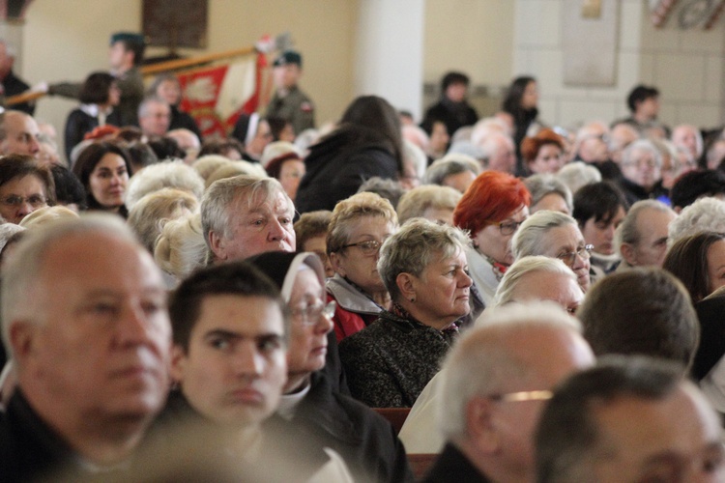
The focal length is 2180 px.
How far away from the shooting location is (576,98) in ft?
88.6

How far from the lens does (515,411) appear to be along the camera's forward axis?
4.02 metres

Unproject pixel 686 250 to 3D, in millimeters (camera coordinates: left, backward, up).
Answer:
(-1246, -8392, -35)

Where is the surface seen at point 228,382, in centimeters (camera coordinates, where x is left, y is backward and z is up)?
(27, -437, -28)

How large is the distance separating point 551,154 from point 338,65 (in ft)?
45.4

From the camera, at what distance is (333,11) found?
30.3 meters

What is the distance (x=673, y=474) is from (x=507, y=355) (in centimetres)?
71

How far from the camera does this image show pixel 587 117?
88.7 feet

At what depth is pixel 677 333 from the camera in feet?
17.6

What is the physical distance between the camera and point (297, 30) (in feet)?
98.4

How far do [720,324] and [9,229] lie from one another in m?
2.33

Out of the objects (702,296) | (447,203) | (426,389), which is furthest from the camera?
(447,203)

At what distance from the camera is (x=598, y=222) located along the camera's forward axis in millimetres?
12055

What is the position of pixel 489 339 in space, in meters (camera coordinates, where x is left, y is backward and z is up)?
(-0.24, -4.09, -0.18)

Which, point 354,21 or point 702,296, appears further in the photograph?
point 354,21

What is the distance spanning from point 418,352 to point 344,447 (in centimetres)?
213

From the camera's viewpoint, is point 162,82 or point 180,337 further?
point 162,82

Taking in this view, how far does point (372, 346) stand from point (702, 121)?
20.8 metres

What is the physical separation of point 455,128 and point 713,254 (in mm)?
15666

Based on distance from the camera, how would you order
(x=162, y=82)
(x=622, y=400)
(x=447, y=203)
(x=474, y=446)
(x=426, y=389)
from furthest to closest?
1. (x=162, y=82)
2. (x=447, y=203)
3. (x=426, y=389)
4. (x=474, y=446)
5. (x=622, y=400)

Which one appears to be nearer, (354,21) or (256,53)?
(256,53)

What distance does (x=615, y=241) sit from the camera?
11049mm

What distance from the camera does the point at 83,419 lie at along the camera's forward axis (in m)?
3.67
